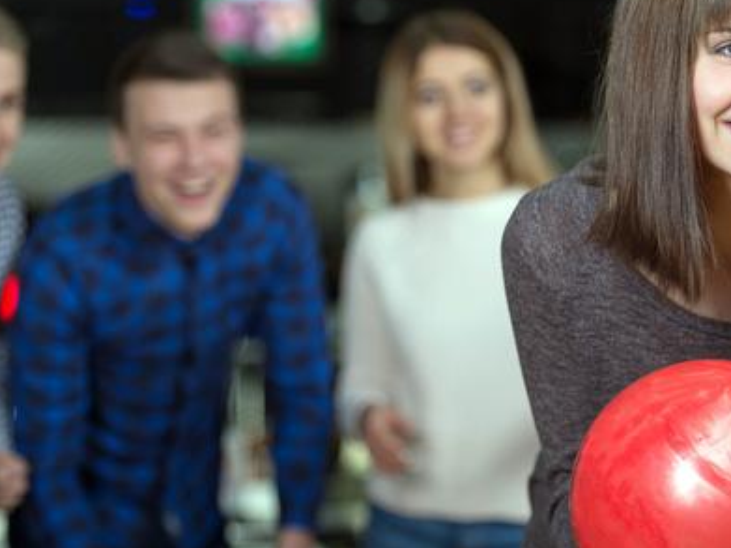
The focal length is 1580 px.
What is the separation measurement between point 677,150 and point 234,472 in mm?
3033

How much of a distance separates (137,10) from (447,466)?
3.73 meters

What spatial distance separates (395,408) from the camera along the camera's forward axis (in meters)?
2.56

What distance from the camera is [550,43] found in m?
5.94

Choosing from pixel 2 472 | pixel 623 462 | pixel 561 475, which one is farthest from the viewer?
pixel 2 472

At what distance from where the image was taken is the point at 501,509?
2389 millimetres

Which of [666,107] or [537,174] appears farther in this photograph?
[537,174]

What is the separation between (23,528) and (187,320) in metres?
0.42

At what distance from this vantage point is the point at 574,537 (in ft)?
4.84

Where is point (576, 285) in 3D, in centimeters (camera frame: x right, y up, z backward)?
(21, -1, -155)

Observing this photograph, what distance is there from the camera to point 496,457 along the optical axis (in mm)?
2413

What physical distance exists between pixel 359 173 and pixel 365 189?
0.10m

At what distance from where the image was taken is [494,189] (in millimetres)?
2587

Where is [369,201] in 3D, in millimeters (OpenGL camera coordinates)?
(13, 259, -5609)

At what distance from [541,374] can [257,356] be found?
12.0 ft

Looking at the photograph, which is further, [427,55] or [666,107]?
[427,55]

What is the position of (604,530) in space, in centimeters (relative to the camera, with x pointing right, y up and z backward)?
(20, -22, -134)

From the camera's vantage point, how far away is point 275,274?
258 centimetres

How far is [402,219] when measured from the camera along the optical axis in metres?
2.60

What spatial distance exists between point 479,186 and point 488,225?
94 mm

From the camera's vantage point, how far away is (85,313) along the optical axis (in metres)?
2.43

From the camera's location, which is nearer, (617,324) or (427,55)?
(617,324)

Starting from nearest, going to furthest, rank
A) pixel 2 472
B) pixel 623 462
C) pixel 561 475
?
pixel 623 462, pixel 561 475, pixel 2 472
